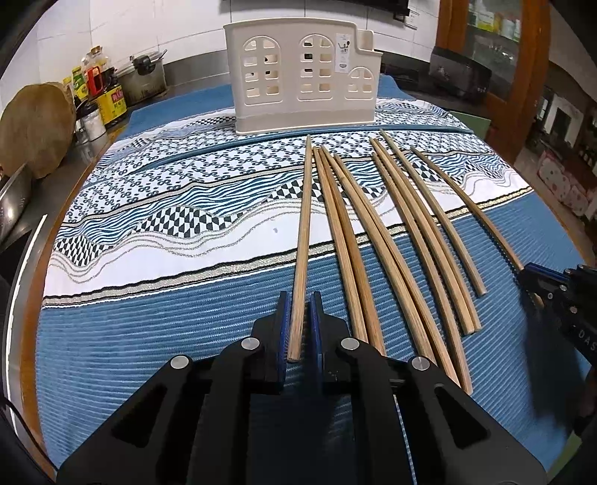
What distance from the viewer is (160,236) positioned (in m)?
0.160

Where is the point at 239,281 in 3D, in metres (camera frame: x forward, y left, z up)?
(0.139, 0.039, -0.025)

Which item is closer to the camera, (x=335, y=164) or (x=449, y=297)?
(x=449, y=297)

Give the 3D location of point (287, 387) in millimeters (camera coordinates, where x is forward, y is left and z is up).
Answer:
(100, 7, -74)

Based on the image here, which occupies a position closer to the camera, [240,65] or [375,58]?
[240,65]

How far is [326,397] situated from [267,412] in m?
0.031

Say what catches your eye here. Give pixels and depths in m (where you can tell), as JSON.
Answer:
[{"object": "cream plastic utensil holder", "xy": [304, 75], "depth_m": 0.212}, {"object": "round wooden chopping block", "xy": [36, 128]}]

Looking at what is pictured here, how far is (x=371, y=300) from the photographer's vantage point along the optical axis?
0.127 m

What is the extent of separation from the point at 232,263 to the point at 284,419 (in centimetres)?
10.0

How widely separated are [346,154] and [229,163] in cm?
12.3

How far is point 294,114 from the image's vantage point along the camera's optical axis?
0.813ft

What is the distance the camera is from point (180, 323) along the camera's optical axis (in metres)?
0.119

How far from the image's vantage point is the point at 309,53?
192 millimetres

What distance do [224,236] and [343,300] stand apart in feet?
0.310

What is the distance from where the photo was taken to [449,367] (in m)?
0.096

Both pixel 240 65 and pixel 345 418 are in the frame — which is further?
pixel 240 65

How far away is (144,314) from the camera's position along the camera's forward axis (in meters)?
0.120

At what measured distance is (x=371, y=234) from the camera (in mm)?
157
